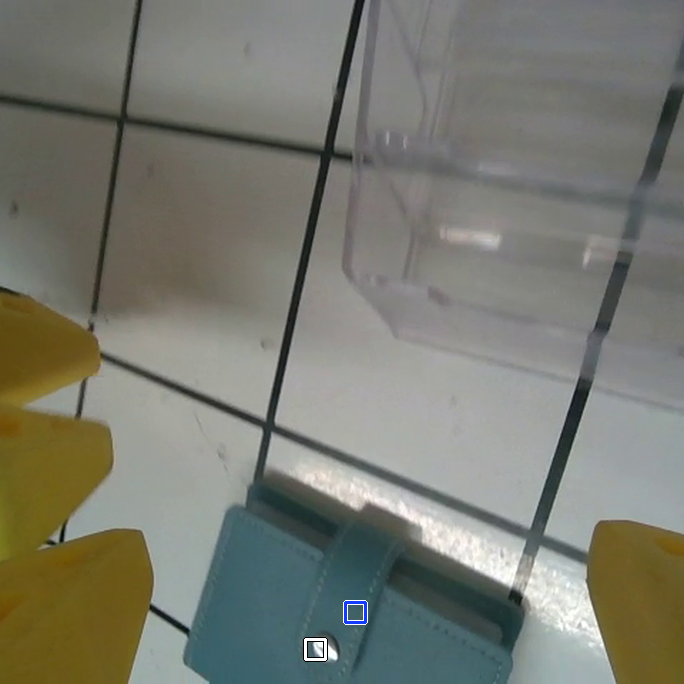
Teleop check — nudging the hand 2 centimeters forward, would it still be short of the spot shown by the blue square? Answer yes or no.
yes
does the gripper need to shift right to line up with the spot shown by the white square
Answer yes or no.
no
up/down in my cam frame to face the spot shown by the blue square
down
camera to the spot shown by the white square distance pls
18.0 centimeters
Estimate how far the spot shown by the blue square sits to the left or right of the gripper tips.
0.2 centimeters left
